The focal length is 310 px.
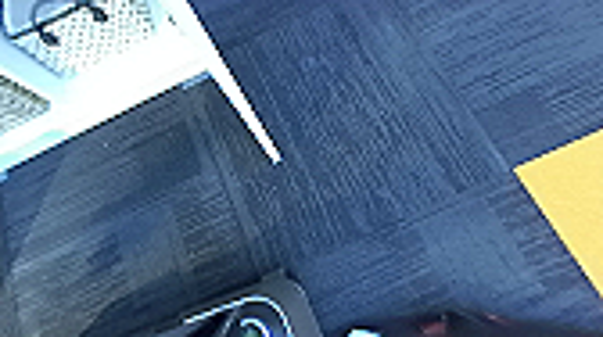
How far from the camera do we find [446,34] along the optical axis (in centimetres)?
81.5

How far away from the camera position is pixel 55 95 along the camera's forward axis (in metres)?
0.820

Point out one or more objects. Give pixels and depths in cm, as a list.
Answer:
- yellow tile (565,198): 66.9 cm

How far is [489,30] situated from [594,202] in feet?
1.538

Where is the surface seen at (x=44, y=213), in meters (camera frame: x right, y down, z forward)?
(-0.697, 0.118, 0.874)

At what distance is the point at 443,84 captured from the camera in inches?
30.76

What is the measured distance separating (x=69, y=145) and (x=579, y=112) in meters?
1.331

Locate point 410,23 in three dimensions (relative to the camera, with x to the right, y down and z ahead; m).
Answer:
(0.318, -0.400, 0.842)

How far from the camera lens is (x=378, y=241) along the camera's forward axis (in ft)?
2.337

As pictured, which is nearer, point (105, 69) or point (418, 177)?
point (418, 177)

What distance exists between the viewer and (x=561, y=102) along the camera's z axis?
0.720 metres

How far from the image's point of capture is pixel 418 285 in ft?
2.211

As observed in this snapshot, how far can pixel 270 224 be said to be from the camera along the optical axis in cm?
76.4

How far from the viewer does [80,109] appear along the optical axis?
2.766ft

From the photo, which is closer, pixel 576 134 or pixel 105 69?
pixel 576 134

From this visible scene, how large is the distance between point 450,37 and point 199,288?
89.7 centimetres

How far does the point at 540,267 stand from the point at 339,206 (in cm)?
43.1
